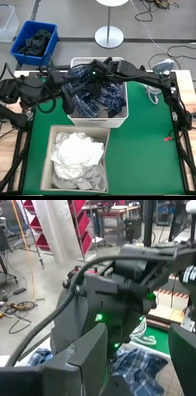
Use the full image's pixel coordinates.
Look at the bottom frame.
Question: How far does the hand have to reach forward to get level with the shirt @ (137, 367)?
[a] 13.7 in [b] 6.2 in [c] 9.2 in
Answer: c

